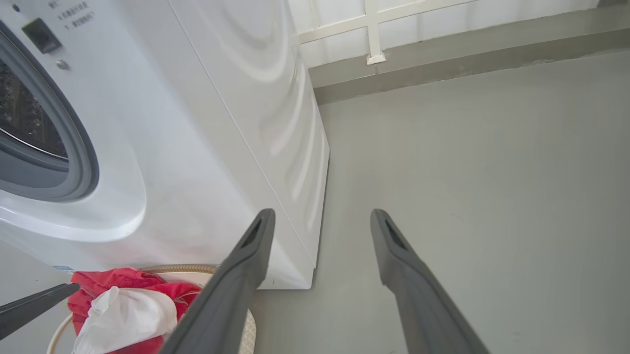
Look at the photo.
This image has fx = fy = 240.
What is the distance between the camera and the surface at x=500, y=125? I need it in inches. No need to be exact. approximately 26 inches
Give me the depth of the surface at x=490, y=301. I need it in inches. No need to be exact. approximately 15 inches
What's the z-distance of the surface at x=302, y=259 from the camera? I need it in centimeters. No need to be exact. approximately 43 centimeters
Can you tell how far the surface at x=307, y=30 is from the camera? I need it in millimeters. approximately 1046 millimeters
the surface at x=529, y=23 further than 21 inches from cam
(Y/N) Y
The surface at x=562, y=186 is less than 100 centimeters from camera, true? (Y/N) Y
